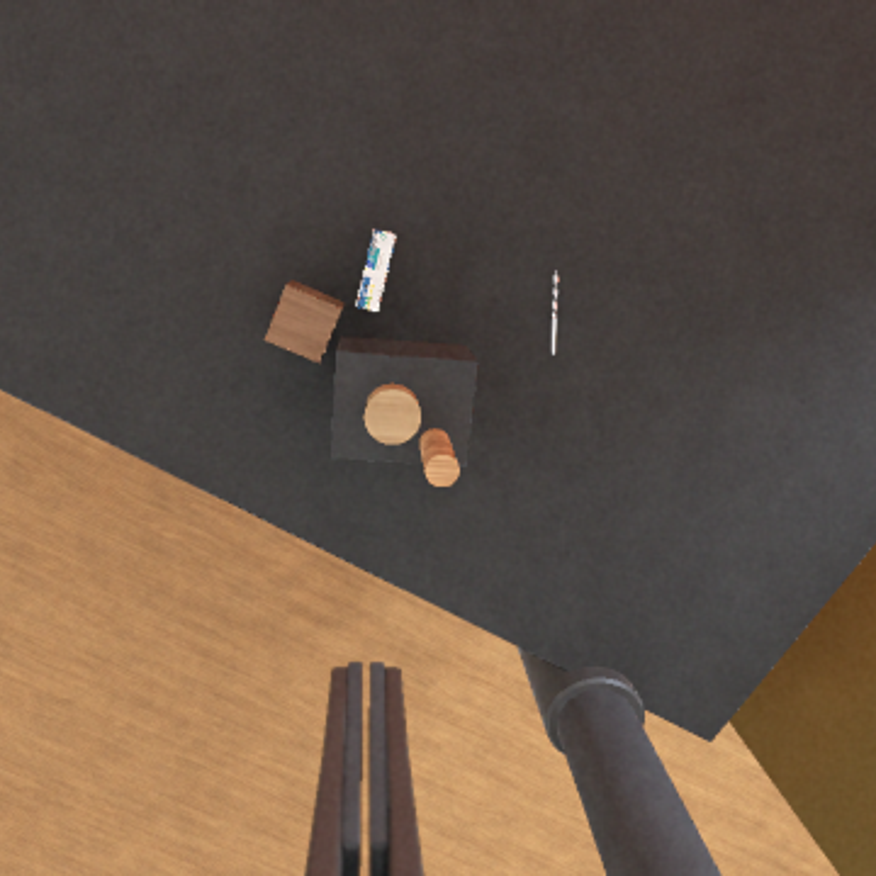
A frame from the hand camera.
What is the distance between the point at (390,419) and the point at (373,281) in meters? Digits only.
0.094
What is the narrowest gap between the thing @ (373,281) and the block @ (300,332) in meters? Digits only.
0.011
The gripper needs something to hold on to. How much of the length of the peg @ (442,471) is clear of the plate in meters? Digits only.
0.059
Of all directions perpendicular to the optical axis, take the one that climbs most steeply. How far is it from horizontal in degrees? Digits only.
18
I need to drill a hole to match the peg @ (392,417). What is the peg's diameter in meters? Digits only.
0.039
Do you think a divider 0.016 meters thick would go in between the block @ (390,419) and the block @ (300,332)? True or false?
false
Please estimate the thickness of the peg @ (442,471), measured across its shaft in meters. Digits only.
0.022
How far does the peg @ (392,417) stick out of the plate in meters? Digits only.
0.018
